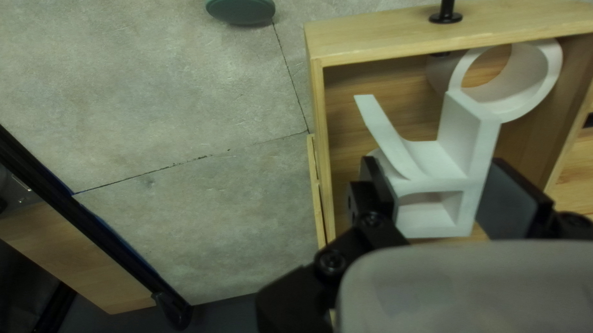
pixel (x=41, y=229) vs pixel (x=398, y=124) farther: pixel (x=41, y=229)
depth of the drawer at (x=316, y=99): 17.7 cm
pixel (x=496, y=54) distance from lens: 22.7 cm
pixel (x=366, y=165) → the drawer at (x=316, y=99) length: 5.2 cm
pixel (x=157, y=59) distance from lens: 30.9 cm
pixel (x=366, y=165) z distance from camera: 14.6 cm
